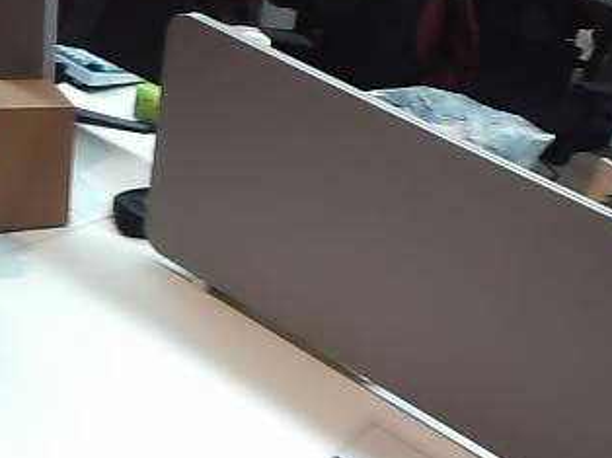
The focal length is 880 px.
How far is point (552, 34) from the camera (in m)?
2.85
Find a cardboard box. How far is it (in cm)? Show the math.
Position in the image: (6, 158)
Endpoints: (0, 230), (9, 80)
Span in the image = √((9 − 0)² + (230 − 80)²) = 150 px
Real span ≈ 18.9 cm
Depth = focal length × real span ÷ span in the image = 880 × 18.9 ÷ 150 = 110.9 cm
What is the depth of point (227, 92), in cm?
101.8
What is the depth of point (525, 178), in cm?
85.3
